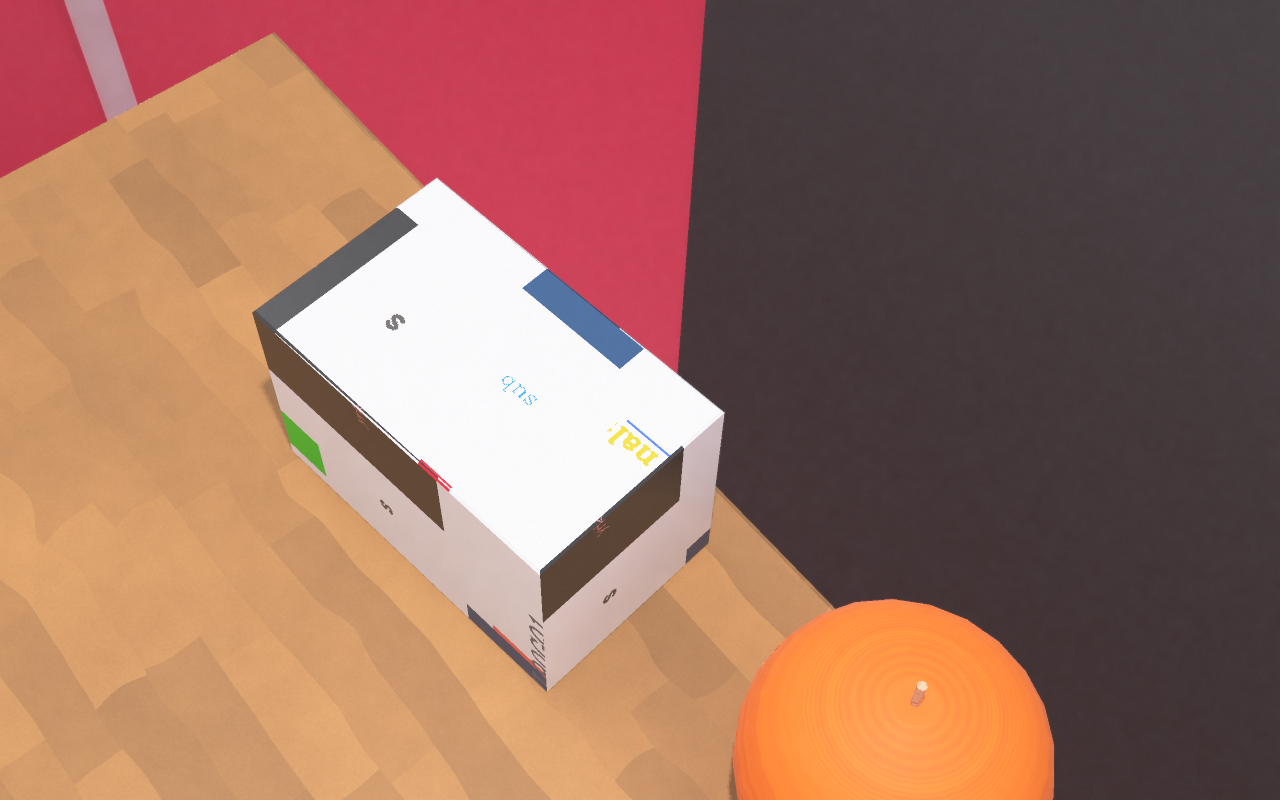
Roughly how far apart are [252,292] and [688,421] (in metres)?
0.188

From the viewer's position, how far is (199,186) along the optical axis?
1.938 feet

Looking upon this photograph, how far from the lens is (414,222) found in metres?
0.487

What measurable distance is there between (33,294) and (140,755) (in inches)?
6.78

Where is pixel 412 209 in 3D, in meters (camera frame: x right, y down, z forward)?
(-0.066, -0.055, 0.489)

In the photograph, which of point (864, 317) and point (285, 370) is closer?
point (285, 370)

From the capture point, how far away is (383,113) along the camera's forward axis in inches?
62.69

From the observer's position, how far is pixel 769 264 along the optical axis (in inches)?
36.66

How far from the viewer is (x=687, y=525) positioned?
492 millimetres

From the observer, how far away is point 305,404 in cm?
48.8

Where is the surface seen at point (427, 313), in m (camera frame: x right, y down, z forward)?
(-0.059, -0.024, 0.470)

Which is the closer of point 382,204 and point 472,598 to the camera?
point 472,598

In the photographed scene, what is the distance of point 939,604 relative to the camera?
995mm

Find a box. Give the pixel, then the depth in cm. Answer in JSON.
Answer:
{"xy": [493, 427], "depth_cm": 45.0}

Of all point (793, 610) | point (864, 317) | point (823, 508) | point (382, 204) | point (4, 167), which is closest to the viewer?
point (793, 610)

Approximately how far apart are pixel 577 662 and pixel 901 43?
1.156 ft

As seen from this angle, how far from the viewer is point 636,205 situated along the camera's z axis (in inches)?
60.60

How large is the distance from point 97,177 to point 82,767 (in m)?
0.218
